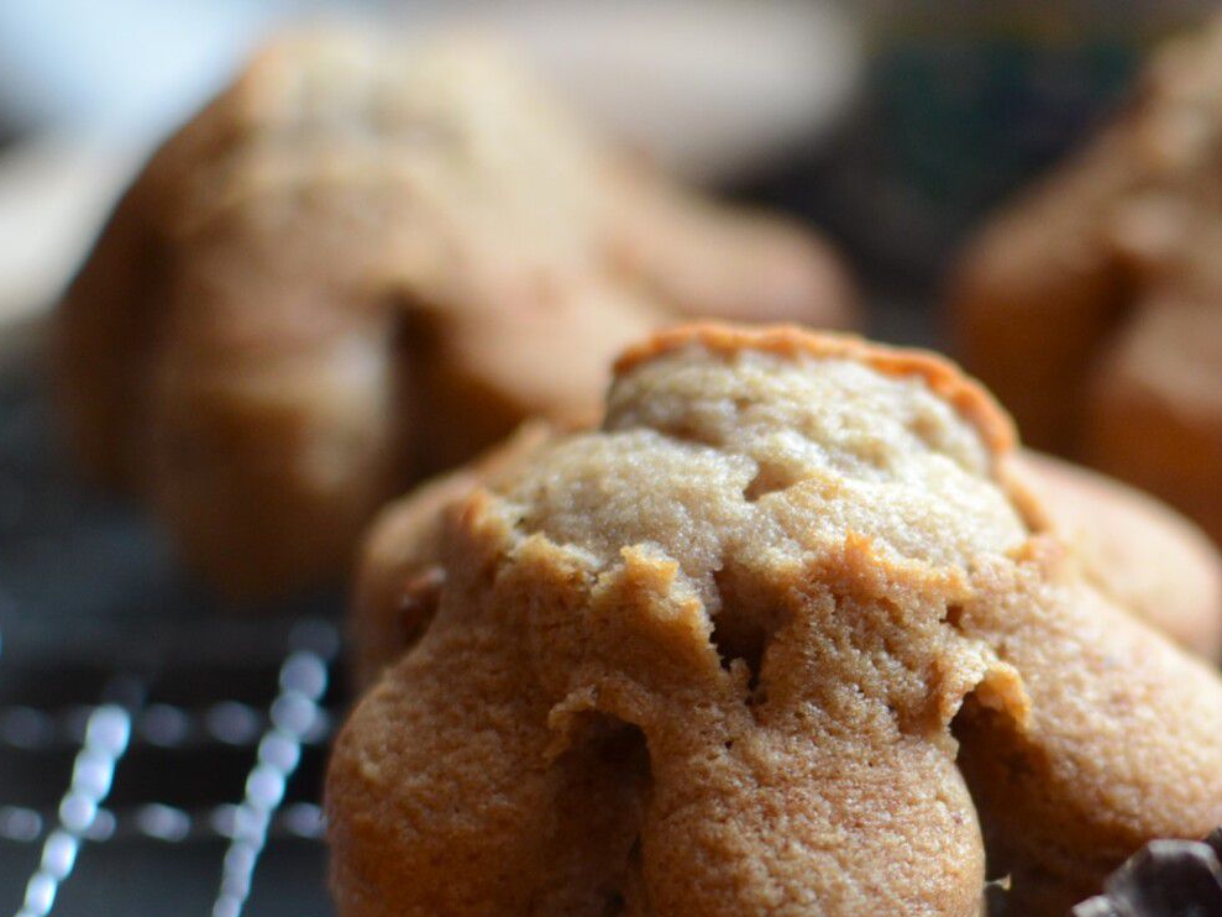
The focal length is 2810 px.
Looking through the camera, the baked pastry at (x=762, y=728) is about 8.8 inches away.
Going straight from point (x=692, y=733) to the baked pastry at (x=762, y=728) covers 0.2 inches.
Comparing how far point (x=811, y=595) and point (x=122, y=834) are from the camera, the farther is point (x=122, y=834).
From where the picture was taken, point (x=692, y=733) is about 8.8 inches away.
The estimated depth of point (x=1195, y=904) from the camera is 8.4 inches.
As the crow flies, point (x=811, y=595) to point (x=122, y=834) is 3.9 inches.
